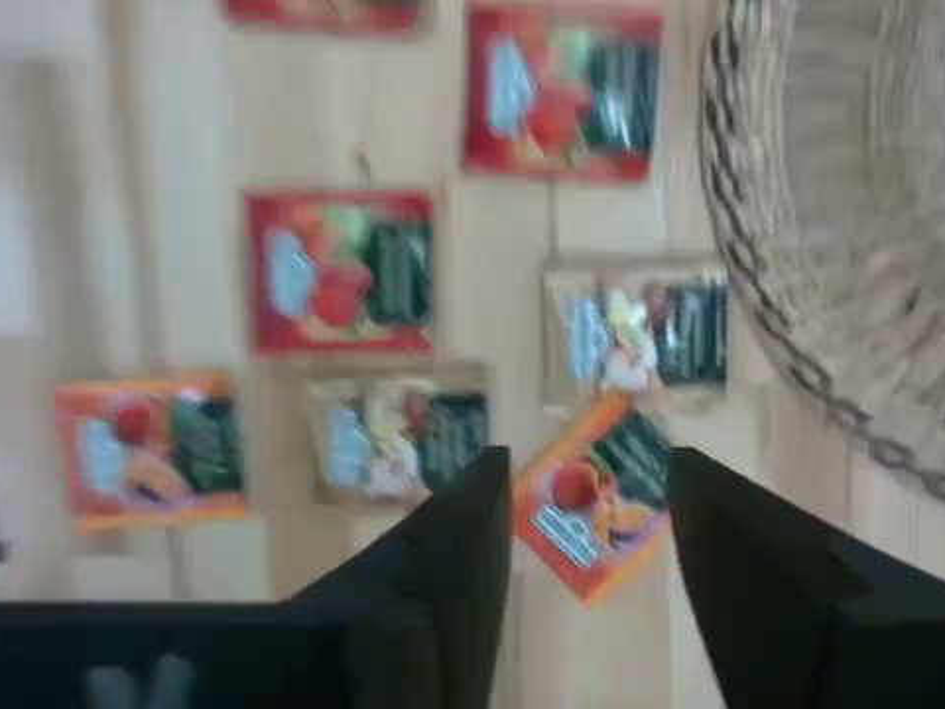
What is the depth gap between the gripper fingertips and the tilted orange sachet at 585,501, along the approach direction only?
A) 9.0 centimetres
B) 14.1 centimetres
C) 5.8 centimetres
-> B
